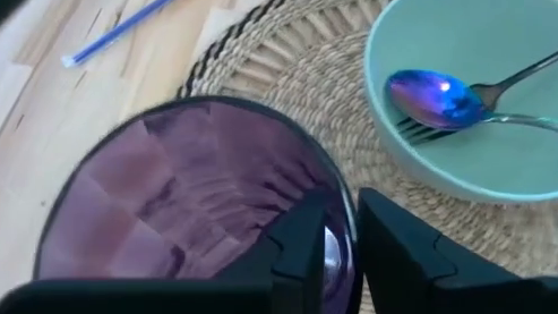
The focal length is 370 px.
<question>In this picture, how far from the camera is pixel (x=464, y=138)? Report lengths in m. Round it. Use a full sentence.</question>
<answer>The distance between the lens and pixel (x=464, y=138) is 0.25 m.</answer>
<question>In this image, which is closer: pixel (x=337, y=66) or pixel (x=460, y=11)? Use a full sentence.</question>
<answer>Pixel (x=337, y=66) and pixel (x=460, y=11) differ in depth, and the closer of them is pixel (x=460, y=11).</answer>
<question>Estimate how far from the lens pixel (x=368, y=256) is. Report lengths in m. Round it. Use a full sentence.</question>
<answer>Looking through the camera, pixel (x=368, y=256) is about 0.09 m away.</answer>
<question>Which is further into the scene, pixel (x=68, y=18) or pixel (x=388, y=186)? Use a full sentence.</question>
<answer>Comparing how far pixel (x=68, y=18) and pixel (x=388, y=186) are from the camera, the farther is pixel (x=68, y=18).</answer>
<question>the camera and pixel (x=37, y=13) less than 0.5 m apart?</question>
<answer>yes</answer>
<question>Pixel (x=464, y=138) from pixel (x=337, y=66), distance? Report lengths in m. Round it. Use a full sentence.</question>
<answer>The vector from pixel (x=464, y=138) to pixel (x=337, y=66) has a length of 0.12 m.</answer>
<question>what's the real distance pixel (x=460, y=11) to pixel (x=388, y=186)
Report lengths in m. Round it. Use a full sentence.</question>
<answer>Between pixel (x=460, y=11) and pixel (x=388, y=186), the distance is 0.13 m.</answer>
